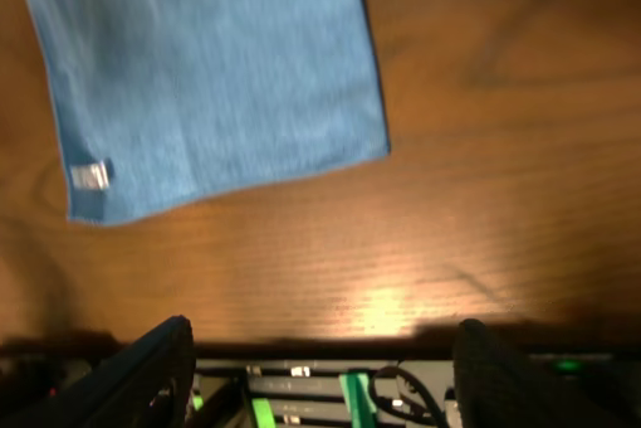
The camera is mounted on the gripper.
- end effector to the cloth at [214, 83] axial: 25.1 cm
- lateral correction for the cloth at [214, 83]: Left
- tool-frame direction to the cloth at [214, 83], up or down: Up
